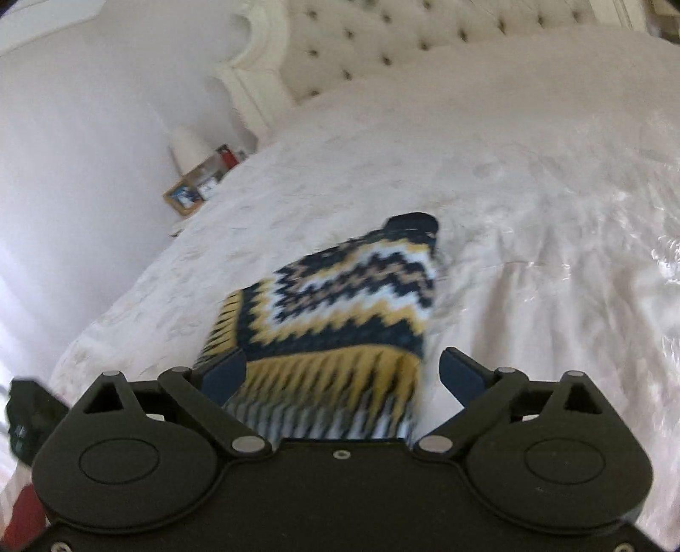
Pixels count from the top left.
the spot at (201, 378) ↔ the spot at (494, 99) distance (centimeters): 57.1
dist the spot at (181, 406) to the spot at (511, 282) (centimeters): 21.0
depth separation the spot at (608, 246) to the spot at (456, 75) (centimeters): 41.4
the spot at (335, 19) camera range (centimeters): 77.9
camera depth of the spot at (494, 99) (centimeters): 43.2
